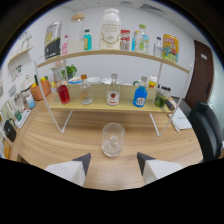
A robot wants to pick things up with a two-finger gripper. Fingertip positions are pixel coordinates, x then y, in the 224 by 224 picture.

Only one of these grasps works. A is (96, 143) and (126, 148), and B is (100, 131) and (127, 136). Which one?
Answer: B

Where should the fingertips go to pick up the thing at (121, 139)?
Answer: [[99, 135], [127, 137]]

